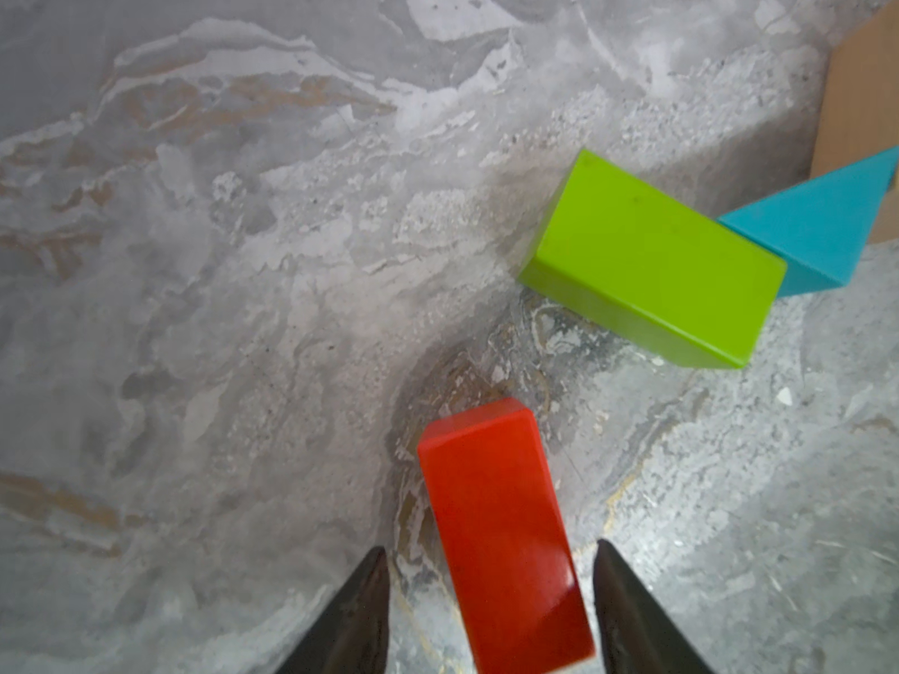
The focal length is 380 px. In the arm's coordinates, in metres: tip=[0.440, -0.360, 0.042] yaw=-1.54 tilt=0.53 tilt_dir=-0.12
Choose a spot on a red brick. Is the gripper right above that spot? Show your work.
Red brick: at (486, 466)
Going straight down, the gripper lands at: (491, 558)
Gap right in the picture ~ -0.002 m
Gap up in the picture ~ 0.025 m
Picture right, in the arm's axes = (cos(yaw), sin(yaw)) = (cos(-1.54), sin(-1.54)) = (0.031, -1.000)
Picture up, in the arm's axes = (-sin(yaw), cos(yaw)) = (1.000, 0.031)
Move = gap right * picture right + gap up * picture up = -0.002 * (0.031, -1.000) + 0.025 * (1.000, 0.031) = (0.025, 0.003) m
Goal = tip + move = (0.440, -0.360) + (0.025, 0.003) = (0.465, -0.357) m
Length of the move = sqrt(0.025**2 + 0.003**2) = 0.025 m
Lined up (within 0.02 m)? 0.025 >= 0.02, so no
